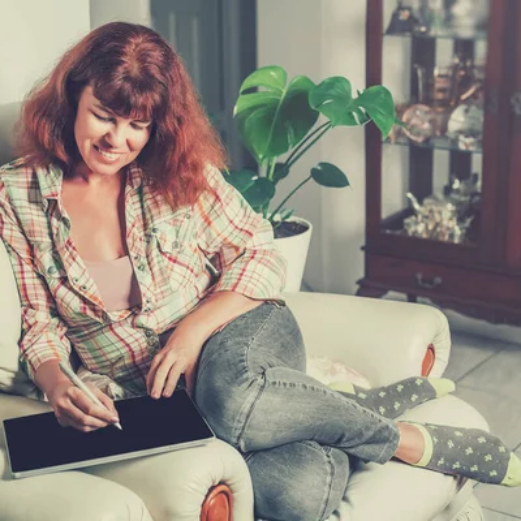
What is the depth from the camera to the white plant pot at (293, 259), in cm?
280.8
